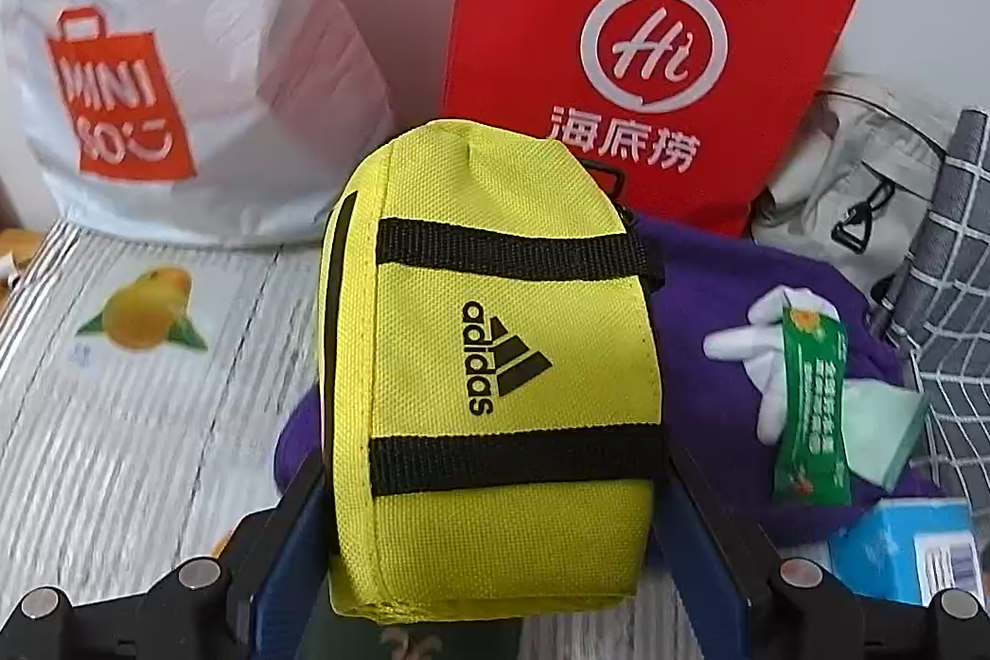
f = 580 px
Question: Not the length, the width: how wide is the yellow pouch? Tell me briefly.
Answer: Width-wise, the yellow pouch comes in at 6.8 cm.

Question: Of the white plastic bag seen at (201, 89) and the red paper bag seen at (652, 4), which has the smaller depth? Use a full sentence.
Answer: Of the two, the white plastic bag seen at (201, 89) and the red paper bag seen at (652, 4), the one nearest the camera is the white plastic bag.

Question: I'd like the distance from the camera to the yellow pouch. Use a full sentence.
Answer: Looking through the camera, the yellow pouch is about 10.8 cm away.

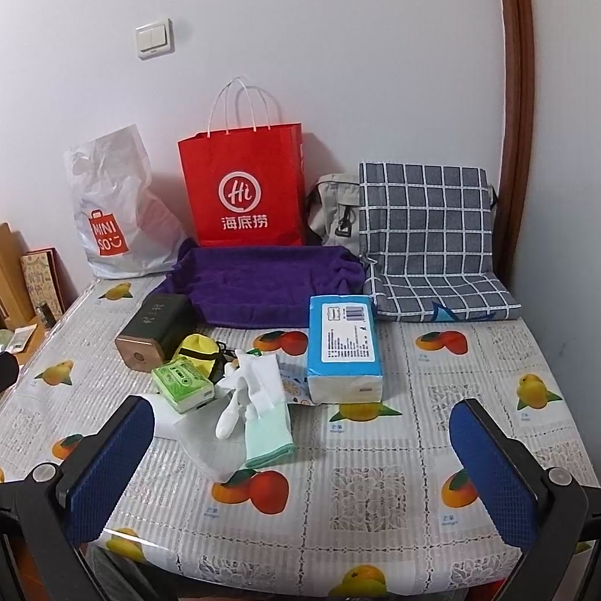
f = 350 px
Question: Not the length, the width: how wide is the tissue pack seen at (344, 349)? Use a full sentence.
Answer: Width-wise, the tissue pack seen at (344, 349) comes in at 8.9 cm.

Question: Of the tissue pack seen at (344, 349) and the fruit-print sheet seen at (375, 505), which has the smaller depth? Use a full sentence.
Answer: Of the two, the tissue pack seen at (344, 349) and the fruit-print sheet, the one nearest the camera is the fruit-print sheet.

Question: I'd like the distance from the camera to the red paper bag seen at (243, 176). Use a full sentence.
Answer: Looking through the camera, the red paper bag seen at (243, 176) is about 63.5 cm away.

